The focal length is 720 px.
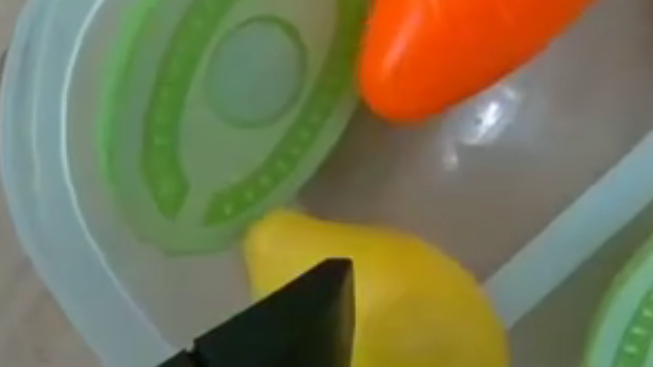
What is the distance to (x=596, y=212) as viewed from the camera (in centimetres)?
16.7

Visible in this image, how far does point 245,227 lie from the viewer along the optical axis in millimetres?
160

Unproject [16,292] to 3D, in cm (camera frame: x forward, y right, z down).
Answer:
(19.0, -7.4, 2.6)

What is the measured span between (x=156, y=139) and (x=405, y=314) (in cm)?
6.0

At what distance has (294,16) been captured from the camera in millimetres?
149

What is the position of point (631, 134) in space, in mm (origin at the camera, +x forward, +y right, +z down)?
(178, 80, -13)

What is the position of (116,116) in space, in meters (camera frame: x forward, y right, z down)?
(0.144, -0.039, -0.013)

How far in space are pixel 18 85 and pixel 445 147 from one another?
102 millimetres

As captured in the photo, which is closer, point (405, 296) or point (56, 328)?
point (405, 296)

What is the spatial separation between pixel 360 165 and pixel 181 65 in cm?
5.0

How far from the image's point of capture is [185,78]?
14.6 cm

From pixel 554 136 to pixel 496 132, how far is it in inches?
0.62

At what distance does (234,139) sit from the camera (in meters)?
0.155

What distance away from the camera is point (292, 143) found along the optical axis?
15.9 centimetres

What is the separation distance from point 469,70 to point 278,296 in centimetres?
7.0

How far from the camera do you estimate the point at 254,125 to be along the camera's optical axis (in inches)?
6.09

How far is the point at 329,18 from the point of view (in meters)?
0.152

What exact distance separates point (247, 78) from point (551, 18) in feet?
0.206

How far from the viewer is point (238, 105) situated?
152 millimetres
